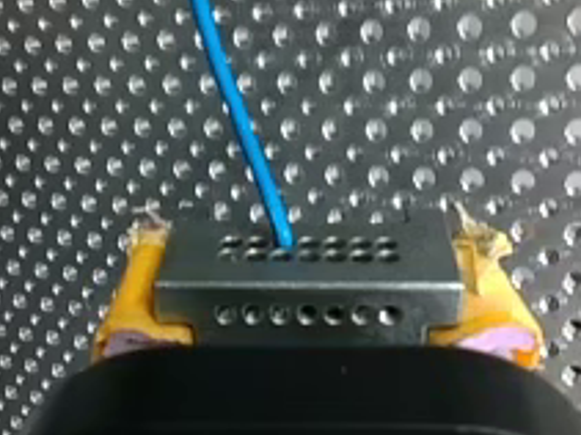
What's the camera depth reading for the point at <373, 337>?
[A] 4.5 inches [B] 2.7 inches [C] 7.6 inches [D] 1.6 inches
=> [A]
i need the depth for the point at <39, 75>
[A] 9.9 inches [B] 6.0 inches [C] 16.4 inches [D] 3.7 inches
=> [C]
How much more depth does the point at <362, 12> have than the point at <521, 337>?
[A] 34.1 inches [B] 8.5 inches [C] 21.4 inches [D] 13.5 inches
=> [B]
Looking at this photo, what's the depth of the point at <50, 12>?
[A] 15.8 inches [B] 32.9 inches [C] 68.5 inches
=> [A]
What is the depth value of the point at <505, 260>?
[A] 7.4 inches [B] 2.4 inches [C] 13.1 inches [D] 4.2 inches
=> [C]
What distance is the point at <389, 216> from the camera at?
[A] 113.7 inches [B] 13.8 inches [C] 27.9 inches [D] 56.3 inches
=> [B]
